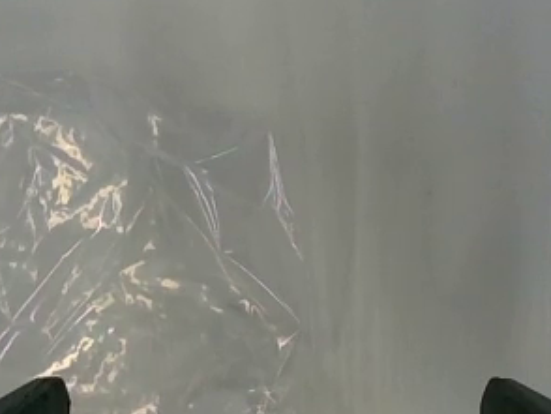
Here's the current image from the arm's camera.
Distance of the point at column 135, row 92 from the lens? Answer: 312 millimeters.
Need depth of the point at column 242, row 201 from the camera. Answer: 305 millimeters.
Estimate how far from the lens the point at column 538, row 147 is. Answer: 289 millimeters.
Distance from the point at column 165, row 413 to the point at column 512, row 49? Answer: 204 millimeters.
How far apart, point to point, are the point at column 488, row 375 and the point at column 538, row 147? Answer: 92 millimeters.
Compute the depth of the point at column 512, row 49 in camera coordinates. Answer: 292 millimeters.
